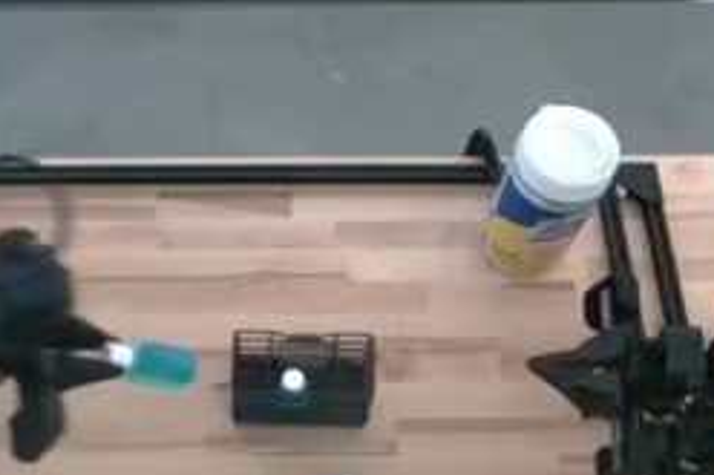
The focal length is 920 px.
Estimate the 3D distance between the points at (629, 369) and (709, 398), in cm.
7.5
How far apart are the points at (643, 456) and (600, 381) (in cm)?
7.2
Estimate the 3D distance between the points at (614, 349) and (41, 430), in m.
0.492
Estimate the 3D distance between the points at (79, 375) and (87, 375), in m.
0.007
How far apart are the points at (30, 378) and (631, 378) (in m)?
0.522
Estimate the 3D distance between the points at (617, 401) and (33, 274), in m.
0.496
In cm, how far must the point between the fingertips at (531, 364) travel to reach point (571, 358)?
3.5
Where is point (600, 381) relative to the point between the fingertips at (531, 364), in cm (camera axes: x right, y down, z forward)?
5.6, 1.4, -1.3
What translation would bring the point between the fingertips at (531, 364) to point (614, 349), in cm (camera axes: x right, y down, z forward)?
7.0, -1.3, -0.9
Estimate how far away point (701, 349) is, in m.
0.748
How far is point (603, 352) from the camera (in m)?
0.801
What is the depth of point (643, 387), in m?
0.795
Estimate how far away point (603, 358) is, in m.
0.802
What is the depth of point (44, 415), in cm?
63.1
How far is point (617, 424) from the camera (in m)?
0.797
